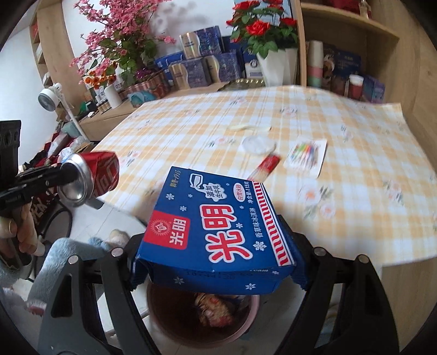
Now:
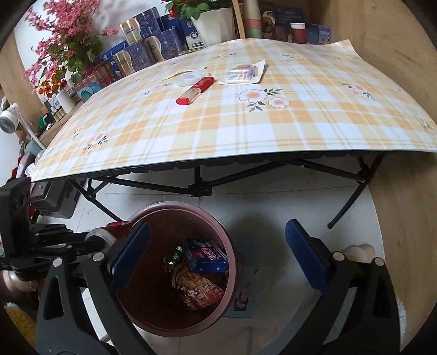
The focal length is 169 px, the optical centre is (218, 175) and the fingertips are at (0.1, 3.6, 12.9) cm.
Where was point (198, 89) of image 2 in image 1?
[267, 171]
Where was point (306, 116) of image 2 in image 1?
[343, 230]
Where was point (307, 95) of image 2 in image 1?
[351, 202]
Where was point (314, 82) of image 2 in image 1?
[361, 182]
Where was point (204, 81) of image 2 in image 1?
[272, 161]
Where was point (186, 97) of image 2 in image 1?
[257, 182]
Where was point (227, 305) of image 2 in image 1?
[239, 336]
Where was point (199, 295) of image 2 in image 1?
[213, 316]
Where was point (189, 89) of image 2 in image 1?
[258, 168]
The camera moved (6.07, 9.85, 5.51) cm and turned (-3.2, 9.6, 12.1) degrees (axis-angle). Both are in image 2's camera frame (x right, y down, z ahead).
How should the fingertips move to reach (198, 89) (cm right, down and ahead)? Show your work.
In image 1: (267, 171)
Lens distortion: too large to triangulate
Depth by eye ≈ 23.5 cm
Right of the camera ≈ -3.1 cm
Down from the camera ≈ -13.1 cm
Offset = (right, down, depth) - fingertips = (-3.1, -13.1, 23.5) - (0.1, 3.6, 12.9) = (-3.2, -16.7, 10.6) cm
Between the fingers? no
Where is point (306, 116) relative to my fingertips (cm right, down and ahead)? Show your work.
In image 1: (343, 230)
Lens distortion: too large to triangulate
Depth by eye ≈ 16.1 cm
Right of the camera ≈ 9.8 cm
Down from the camera ≈ -6.5 cm
Offset = (right, down, depth) - fingertips = (9.8, -6.5, 16.1) - (0.1, 3.6, 12.9) = (9.7, -10.1, 3.2) cm
Between the fingers? no
